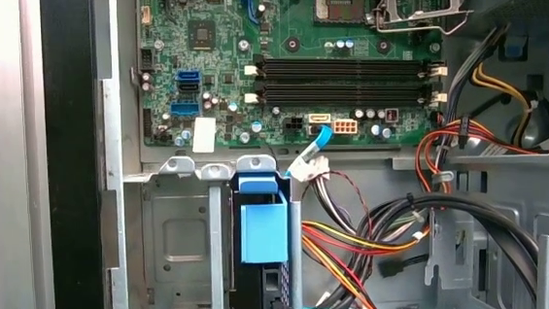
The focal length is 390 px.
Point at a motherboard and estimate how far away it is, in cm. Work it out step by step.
Position in the image: (262, 42)
Opposite edges: (139, 50), (440, 50)
Size in the image = 440 − 139 = 301 px
Physical size ≈ 24.2 cm
Distance = focal length × physical size ÷ size in the image = 390 × 24.2 ÷ 301 = 31.4 cm
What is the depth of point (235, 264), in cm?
17.5
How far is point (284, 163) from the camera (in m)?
0.318
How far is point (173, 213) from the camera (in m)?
0.322
